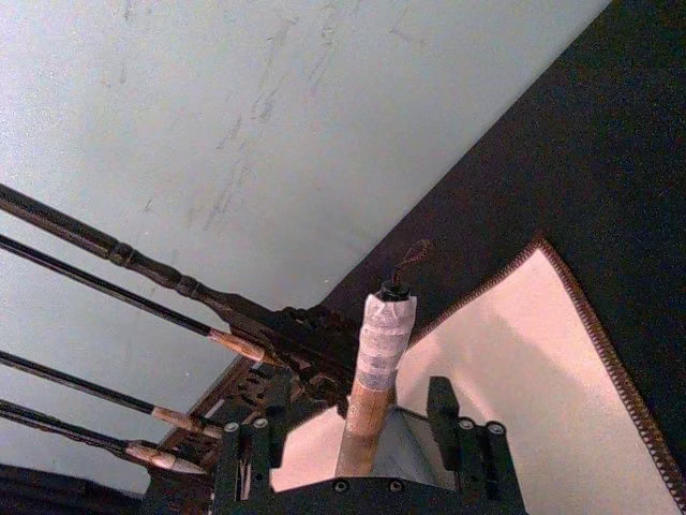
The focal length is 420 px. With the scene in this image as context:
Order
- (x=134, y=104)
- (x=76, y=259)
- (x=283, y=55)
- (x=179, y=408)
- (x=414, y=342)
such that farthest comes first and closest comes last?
(x=179, y=408) → (x=76, y=259) → (x=134, y=104) → (x=283, y=55) → (x=414, y=342)

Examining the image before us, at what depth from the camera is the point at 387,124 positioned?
0.37 meters

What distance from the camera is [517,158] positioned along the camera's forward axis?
307 millimetres

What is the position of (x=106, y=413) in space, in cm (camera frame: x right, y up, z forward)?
(-40.5, -27.0, 72.6)

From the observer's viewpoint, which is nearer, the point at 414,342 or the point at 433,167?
the point at 414,342

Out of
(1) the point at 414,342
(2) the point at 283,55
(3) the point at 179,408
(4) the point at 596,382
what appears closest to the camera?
(4) the point at 596,382

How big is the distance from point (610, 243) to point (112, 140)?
398 mm

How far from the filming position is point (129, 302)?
24.7 centimetres

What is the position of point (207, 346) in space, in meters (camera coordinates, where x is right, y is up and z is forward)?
(-0.185, -0.122, 0.586)

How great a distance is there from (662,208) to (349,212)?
27.5 centimetres

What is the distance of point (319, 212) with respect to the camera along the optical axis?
430 mm

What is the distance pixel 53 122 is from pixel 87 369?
0.41m

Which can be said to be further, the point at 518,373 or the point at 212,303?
the point at 212,303

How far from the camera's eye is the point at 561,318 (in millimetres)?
213

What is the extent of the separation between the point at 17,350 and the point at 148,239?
0.34 meters

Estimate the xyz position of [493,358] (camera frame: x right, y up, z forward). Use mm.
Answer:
(87, -57, 239)

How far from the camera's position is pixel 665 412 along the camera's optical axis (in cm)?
15.7

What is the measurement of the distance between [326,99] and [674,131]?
241 mm

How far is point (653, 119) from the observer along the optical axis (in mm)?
220

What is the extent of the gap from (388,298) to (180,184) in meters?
0.35

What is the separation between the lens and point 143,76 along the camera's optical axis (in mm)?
344

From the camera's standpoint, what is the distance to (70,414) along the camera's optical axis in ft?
2.40

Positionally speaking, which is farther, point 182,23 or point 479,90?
point 479,90
